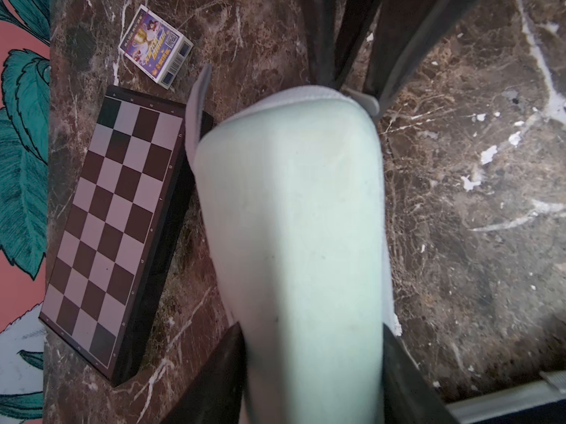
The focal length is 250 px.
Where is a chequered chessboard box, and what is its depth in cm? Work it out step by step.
Position in the image: (131, 197)
Edge pixels: (83, 357), (160, 99)
Size in the image = √((160 − 83)² + (357 − 99)²) = 269 px
Physical size ≈ 27.9 cm
Depth = focal length × physical size / size in the image = 250 × 27.9 / 269 = 25.9 cm
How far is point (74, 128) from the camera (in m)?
0.369
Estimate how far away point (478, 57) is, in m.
0.205
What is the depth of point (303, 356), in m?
0.072
